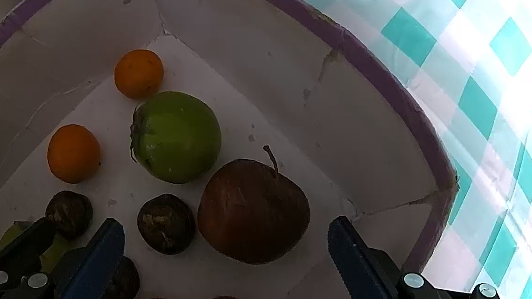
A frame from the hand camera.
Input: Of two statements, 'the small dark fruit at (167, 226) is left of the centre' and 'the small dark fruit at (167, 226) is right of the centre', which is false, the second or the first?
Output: The second.
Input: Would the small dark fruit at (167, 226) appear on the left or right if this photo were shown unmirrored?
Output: Left.
